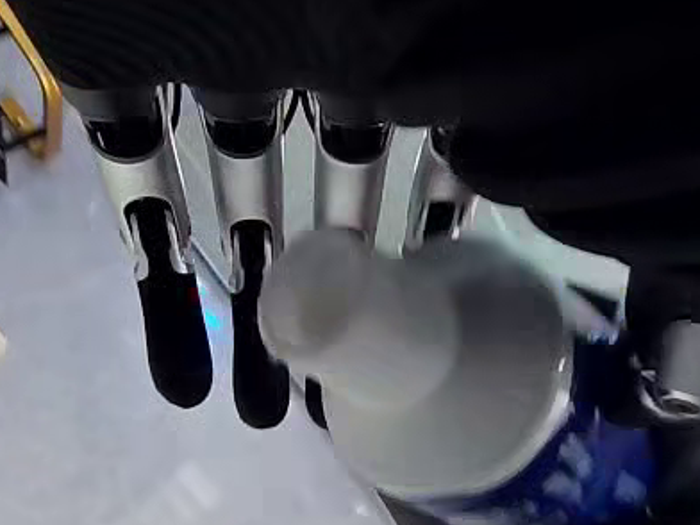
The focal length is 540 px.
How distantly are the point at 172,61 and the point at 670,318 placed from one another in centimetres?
9.9

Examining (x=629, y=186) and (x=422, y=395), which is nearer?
(x=629, y=186)

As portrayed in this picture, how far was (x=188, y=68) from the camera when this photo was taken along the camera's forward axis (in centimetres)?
8.2

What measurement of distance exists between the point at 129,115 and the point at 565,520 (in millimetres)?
138

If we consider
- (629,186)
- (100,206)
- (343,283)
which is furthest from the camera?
(100,206)

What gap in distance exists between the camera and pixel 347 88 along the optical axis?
0.08 metres

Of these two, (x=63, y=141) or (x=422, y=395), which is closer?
(x=422, y=395)

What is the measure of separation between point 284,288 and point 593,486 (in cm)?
9.5

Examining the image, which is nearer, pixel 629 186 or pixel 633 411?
pixel 629 186

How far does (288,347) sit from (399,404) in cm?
3.2

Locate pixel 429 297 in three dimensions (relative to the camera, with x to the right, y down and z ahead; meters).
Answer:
(0.018, 0.008, 0.124)

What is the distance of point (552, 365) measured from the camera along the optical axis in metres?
0.12

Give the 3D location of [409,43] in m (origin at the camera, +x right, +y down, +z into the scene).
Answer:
(0.007, -0.024, 0.064)

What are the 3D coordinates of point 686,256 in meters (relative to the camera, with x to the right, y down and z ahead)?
(0.041, -0.001, 0.066)

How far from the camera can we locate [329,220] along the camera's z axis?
0.416ft

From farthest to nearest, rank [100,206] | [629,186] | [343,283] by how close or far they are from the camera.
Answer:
[100,206] > [343,283] > [629,186]

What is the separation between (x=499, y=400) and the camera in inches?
4.78

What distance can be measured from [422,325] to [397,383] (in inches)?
0.61

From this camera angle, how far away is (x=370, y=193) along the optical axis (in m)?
0.12

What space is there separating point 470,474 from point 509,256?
0.173 feet

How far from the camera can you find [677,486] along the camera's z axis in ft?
0.43

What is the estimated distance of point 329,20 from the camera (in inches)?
2.65

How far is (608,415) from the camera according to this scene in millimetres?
127
